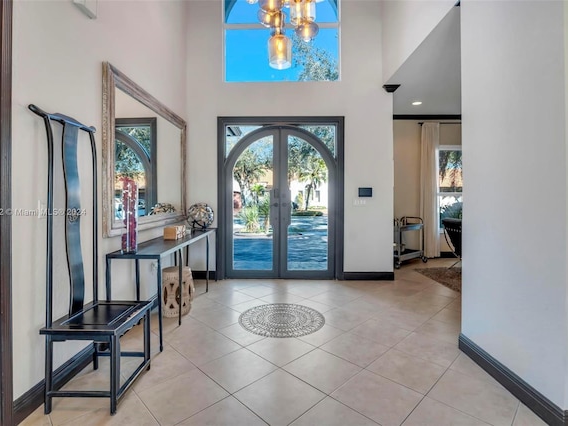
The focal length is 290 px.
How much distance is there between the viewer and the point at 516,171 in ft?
6.04

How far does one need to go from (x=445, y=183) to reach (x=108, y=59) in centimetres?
609

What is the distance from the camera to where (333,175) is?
4.45 metres

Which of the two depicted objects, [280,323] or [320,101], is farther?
[320,101]

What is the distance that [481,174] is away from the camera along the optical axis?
216 centimetres

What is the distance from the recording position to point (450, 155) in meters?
6.08

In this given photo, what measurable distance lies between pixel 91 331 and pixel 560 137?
2.76 meters

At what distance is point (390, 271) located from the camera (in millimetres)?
4408

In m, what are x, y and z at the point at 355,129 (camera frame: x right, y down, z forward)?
(1.07, -1.26, 4.36)

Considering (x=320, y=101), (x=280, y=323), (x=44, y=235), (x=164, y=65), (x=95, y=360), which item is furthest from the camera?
(x=320, y=101)

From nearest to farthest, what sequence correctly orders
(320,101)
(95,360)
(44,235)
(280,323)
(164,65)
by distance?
(44,235) → (95,360) → (280,323) → (164,65) → (320,101)

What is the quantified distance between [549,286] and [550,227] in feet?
1.08

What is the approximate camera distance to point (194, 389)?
1861mm

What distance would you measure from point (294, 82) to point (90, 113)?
298 centimetres

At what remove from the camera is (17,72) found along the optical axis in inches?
61.0

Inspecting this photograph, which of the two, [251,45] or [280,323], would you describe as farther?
[251,45]

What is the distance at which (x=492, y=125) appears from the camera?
2.05 metres

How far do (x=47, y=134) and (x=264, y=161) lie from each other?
2.99m

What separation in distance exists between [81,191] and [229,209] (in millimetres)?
2466

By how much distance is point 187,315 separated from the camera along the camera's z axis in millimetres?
3082

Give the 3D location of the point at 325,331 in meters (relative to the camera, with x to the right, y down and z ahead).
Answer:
(0.39, 1.11, 2.72)

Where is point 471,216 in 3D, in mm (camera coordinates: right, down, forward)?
(1470, 27, 2298)

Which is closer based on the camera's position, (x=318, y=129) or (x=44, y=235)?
(x=44, y=235)
